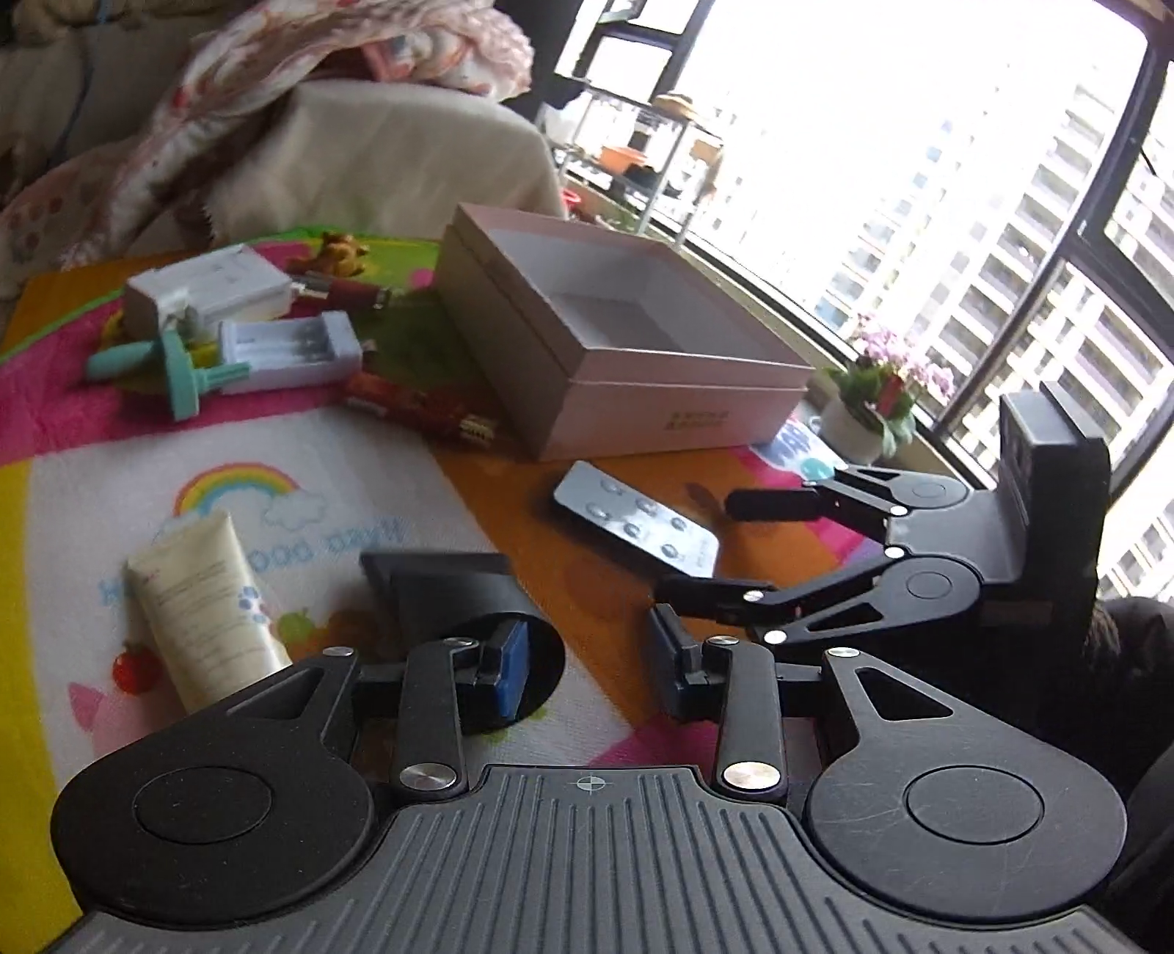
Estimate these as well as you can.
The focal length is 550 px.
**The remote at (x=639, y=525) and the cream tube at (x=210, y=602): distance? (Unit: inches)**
Roughly 7.3 in.

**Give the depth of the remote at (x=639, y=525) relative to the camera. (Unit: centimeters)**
Its depth is about 25.8 cm.

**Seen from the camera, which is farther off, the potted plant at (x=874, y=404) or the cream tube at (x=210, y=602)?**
The potted plant.

